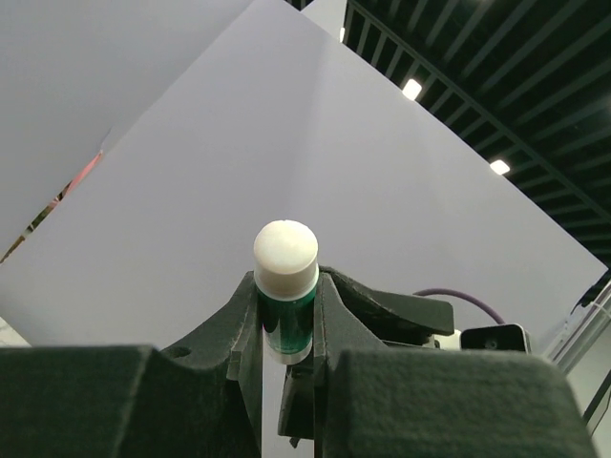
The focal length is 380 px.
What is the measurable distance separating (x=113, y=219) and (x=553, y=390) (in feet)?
3.040

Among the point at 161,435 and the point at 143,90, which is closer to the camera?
the point at 161,435

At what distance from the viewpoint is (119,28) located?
0.658 metres

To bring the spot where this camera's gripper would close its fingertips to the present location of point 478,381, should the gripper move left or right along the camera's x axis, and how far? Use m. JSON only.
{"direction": "right", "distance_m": 0.021}

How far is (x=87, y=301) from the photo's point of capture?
822 millimetres

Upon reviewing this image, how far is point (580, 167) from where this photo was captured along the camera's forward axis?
231.2 centimetres

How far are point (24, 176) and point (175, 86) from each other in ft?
1.189

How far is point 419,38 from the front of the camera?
247.5 centimetres

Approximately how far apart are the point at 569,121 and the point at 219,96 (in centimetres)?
211.8

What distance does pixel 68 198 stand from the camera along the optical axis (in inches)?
33.17

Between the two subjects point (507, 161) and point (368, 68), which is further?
point (507, 161)

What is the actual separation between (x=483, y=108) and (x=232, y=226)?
2.263 metres

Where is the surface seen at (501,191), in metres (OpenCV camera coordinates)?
(0.424, -0.093, 0.817)

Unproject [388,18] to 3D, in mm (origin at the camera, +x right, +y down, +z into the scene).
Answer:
(533, -1445, 2491)

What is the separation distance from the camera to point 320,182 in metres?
0.829

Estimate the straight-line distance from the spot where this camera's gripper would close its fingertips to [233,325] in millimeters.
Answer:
60

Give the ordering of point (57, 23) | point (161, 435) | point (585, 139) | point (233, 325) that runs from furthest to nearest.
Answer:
point (585, 139) → point (57, 23) → point (233, 325) → point (161, 435)

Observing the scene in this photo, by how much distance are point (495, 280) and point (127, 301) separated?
80.5cm

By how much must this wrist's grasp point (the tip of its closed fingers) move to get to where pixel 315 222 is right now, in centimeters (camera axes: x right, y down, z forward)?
(2.2, -4.3, 67.5)

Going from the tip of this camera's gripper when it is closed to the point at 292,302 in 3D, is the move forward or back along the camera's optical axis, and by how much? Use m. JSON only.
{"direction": "back", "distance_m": 0.032}

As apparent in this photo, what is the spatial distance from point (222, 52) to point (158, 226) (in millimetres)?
424

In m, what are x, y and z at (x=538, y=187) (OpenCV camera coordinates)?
(1.721, -0.345, 2.772)

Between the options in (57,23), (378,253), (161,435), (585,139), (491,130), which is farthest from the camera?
(491,130)

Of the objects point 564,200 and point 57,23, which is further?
point 564,200

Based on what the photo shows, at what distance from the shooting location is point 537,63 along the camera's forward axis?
196.9cm

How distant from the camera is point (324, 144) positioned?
83.4cm

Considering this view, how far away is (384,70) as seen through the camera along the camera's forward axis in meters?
2.998
